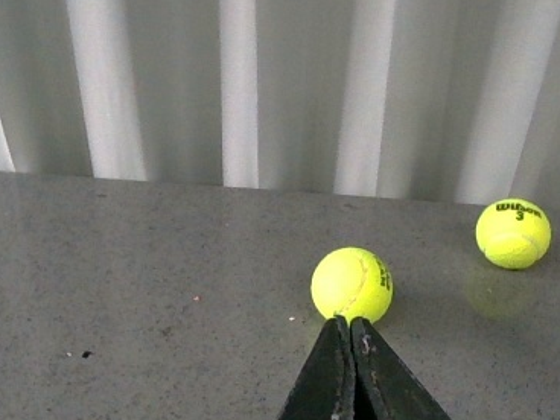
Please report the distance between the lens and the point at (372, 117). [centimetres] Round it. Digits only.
66
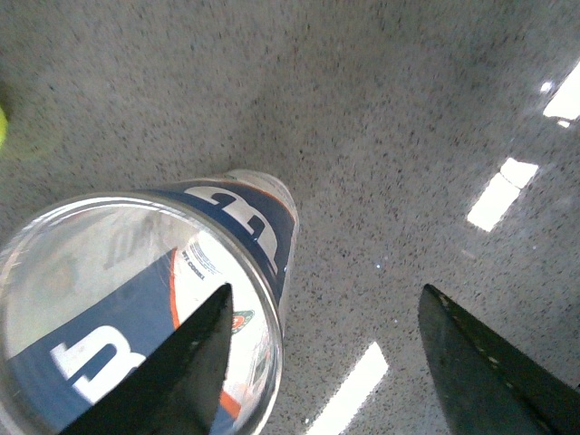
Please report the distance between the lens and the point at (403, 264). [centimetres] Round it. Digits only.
30
